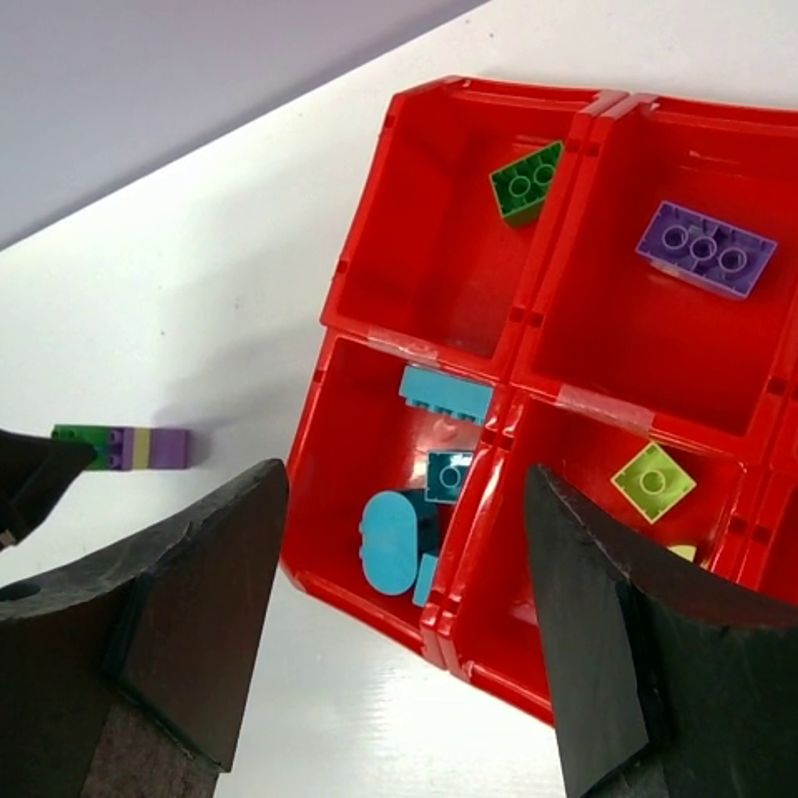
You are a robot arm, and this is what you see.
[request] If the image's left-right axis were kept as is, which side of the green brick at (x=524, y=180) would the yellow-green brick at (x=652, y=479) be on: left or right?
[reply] Right
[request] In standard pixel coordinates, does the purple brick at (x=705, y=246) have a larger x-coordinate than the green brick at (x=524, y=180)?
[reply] Yes
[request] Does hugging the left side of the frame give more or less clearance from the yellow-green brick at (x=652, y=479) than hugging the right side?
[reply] More
